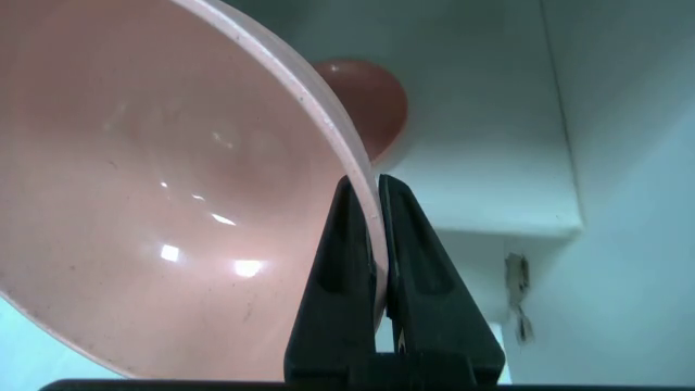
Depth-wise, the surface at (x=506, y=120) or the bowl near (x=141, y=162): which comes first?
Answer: the bowl near (x=141, y=162)
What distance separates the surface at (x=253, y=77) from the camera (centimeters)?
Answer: Roughly 13 cm from the viewpoint.
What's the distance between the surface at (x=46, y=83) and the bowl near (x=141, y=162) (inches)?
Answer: It comes to 2 in.
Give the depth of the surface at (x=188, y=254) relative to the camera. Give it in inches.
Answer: 7 in from the camera.
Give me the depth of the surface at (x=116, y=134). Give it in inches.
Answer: Estimated at 6 in.
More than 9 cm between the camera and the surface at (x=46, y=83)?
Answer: Yep.
